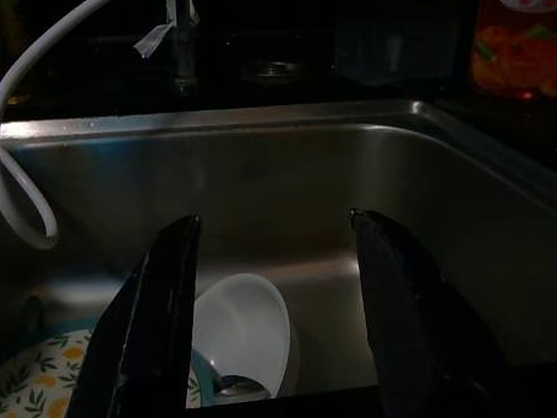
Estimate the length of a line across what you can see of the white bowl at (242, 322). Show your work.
Physical span ≈ 9.2 cm
Opposite edges: (236, 374), (249, 275)
Span in the image = √((249 - 236)² + (374 - 275)²) = 100 px
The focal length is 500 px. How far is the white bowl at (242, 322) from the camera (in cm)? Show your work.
Depth = focal length · physical span / span in the image = 500 · 9.2 / 100 = 46.0 cm
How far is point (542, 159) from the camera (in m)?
0.39
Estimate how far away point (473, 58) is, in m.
0.53
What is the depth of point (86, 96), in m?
0.58
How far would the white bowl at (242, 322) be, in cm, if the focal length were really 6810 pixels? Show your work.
Depth = focal length · physical span / span in the image = 6810 · 9.2 / 100 = 626.5 cm
